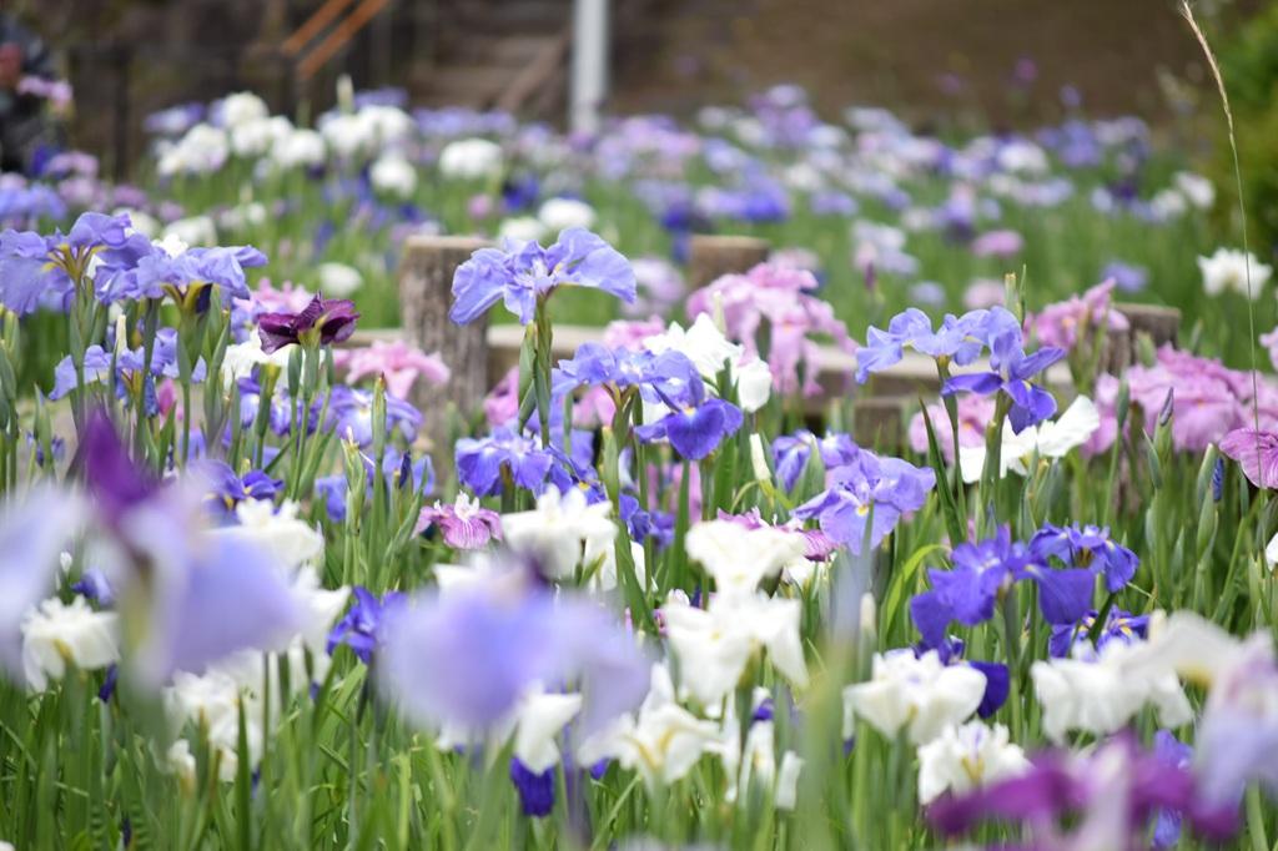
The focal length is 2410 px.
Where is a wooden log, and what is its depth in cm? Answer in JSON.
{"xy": [439, 328], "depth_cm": 422.3}
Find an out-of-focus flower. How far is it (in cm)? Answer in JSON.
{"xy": [503, 653], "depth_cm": 125.5}
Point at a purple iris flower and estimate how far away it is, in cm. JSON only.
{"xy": [1086, 797], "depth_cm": 126.7}
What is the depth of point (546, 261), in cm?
249.1
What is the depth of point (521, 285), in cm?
245.9
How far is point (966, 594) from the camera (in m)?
1.952
